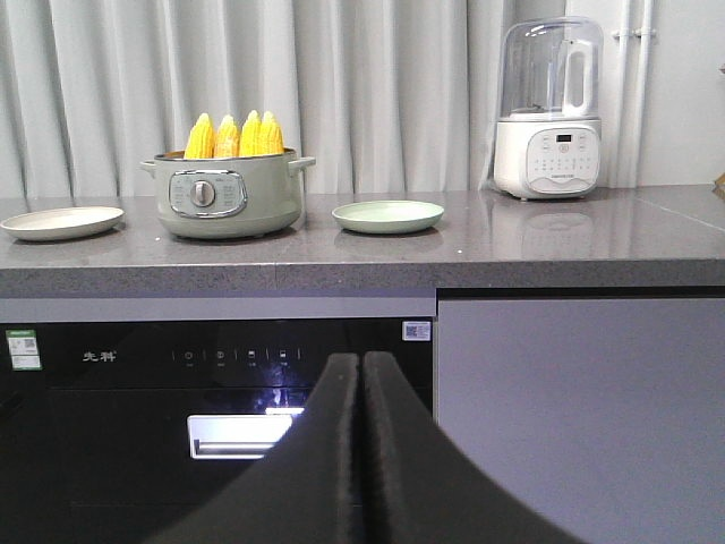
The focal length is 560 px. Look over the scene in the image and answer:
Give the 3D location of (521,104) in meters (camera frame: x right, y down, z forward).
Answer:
(0.353, -0.331, 1.254)

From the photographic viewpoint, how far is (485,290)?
79.1 cm

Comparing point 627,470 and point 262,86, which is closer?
point 627,470

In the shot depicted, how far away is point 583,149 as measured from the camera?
1134 mm

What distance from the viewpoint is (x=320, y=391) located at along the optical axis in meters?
0.099

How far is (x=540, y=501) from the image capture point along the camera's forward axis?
2.853 ft

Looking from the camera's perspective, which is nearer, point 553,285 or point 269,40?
point 553,285

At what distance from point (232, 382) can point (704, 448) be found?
69.9 cm

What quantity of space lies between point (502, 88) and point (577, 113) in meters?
0.199

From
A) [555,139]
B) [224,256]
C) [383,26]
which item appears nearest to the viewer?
[224,256]

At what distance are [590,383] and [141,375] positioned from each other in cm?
65.8

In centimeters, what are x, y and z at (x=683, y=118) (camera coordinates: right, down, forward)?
(73.9, -31.2, 130.7)

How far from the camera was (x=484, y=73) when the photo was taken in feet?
4.292

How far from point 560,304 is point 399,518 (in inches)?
30.19

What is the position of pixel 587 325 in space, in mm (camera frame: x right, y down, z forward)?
(313, 100, 788)

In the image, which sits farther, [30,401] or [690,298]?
[30,401]

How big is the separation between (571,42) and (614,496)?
0.836m

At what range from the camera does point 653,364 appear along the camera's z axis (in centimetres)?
79.8

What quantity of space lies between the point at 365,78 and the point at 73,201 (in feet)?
2.493

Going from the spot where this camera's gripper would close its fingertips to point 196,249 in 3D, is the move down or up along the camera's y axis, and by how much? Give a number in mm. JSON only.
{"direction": "up", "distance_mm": 36}

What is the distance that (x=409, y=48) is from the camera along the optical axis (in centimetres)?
130.3

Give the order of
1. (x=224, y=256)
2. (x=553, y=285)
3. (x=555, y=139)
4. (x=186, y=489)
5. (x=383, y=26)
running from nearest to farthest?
(x=553, y=285)
(x=224, y=256)
(x=186, y=489)
(x=555, y=139)
(x=383, y=26)

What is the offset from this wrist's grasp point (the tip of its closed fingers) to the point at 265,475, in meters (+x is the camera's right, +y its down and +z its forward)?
(-0.013, -0.001, -0.047)

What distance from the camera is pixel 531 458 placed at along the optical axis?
2.789 feet

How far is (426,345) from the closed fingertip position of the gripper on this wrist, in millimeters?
708

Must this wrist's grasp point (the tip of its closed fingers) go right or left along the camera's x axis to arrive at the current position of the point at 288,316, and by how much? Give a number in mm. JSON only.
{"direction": "left", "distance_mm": 106}

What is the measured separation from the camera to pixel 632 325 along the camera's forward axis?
0.784 m
